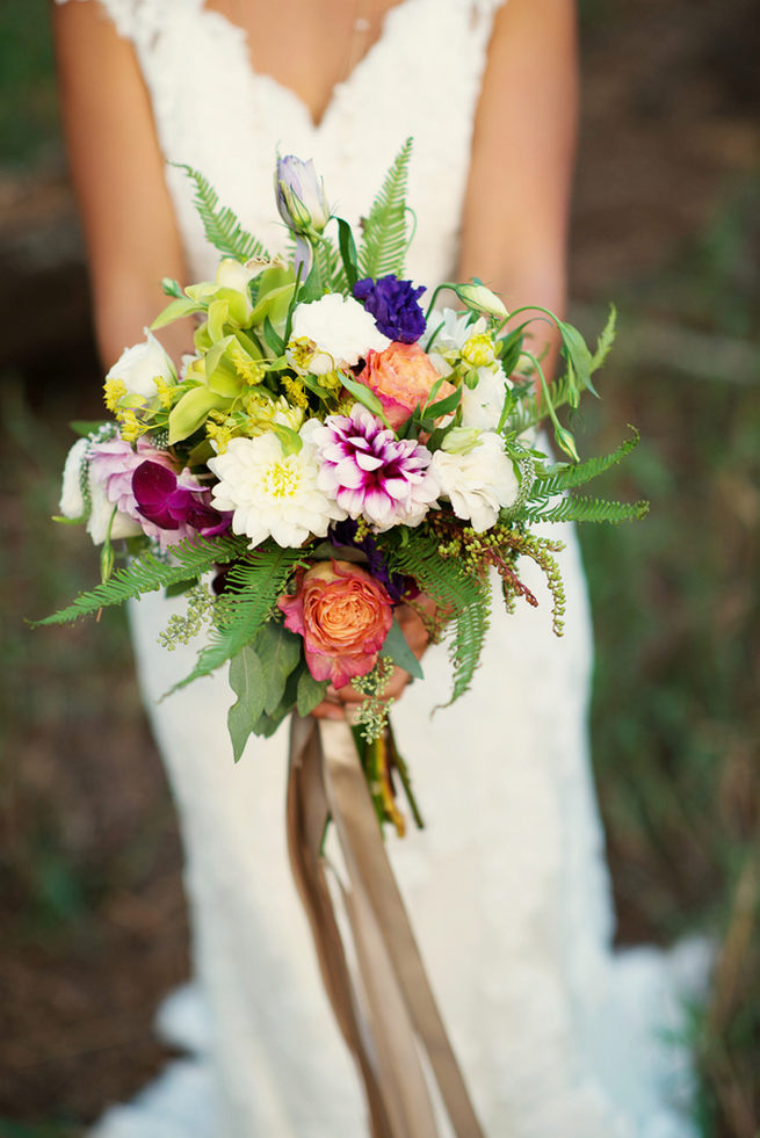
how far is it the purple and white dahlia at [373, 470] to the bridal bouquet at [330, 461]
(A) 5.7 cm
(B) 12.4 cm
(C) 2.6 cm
C
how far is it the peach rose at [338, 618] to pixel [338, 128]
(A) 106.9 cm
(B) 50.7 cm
B
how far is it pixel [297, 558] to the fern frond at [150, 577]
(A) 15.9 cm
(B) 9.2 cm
B
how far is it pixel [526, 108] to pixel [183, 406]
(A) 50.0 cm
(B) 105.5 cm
A
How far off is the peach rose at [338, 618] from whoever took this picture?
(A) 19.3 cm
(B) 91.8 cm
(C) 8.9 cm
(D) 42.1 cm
B
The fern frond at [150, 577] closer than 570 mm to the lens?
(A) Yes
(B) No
B
